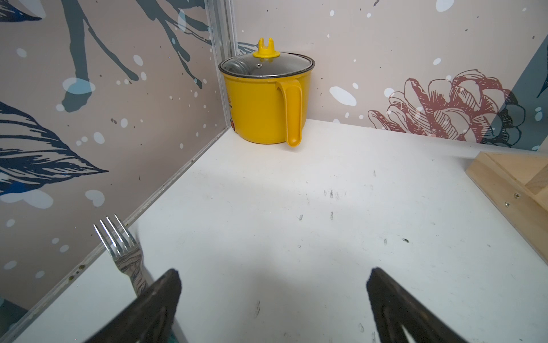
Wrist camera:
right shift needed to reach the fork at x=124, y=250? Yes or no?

no

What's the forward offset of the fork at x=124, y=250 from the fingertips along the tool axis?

8.9 cm

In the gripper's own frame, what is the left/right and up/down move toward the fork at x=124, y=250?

16.4 cm to the left / 8.5 cm down

